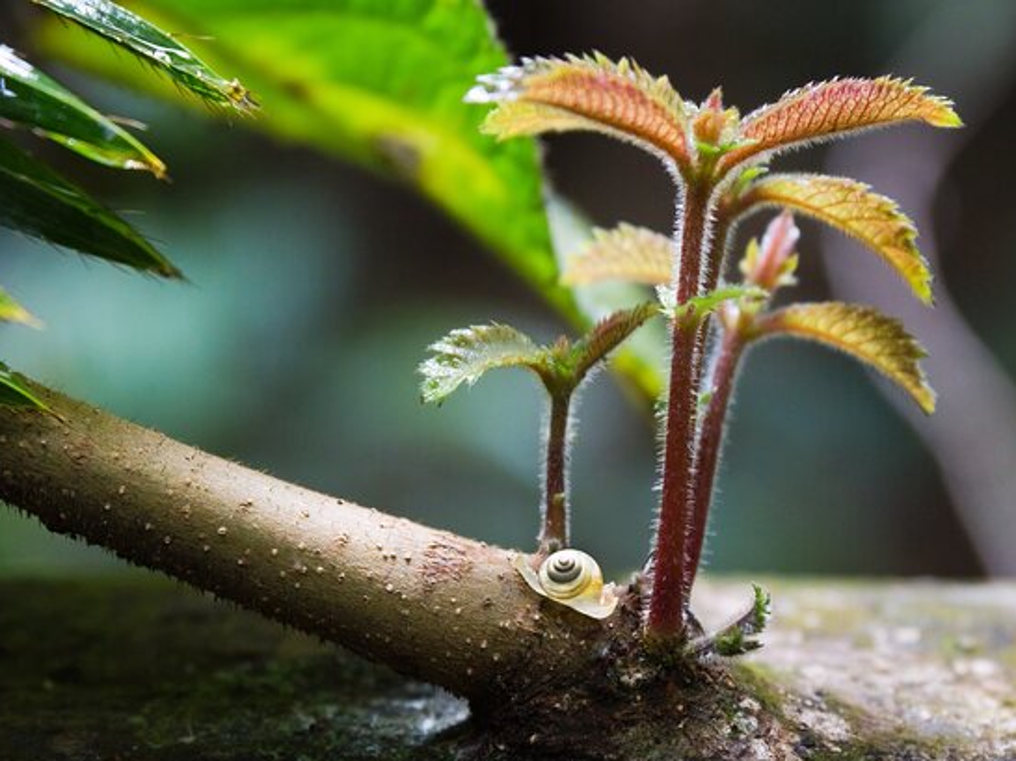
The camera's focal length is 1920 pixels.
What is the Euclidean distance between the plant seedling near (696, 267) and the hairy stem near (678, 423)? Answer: about 2.2 centimeters
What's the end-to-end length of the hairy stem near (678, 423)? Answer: about 6.4 centimeters
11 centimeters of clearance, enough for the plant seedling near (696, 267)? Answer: yes
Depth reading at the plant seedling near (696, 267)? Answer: about 26.0 centimeters
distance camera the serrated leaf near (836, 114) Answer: about 25.4 centimeters
